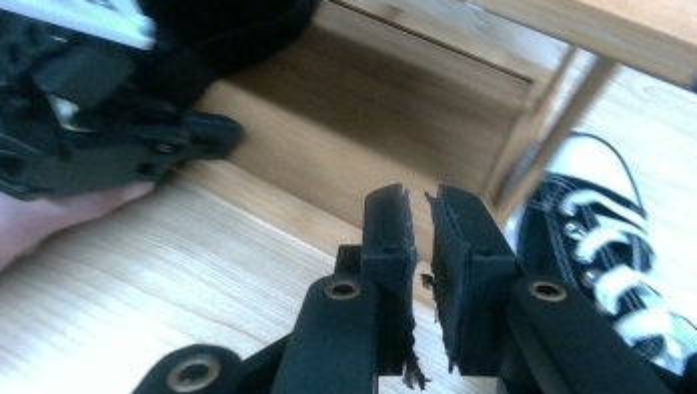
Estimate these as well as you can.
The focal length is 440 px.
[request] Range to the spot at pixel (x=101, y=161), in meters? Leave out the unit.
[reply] 0.198
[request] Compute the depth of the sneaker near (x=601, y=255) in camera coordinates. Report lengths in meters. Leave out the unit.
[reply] 0.195
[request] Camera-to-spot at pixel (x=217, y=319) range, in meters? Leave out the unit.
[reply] 0.240
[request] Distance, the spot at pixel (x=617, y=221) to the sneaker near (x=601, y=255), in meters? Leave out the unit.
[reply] 0.029
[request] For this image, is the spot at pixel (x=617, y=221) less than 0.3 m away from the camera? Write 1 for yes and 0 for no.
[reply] 1
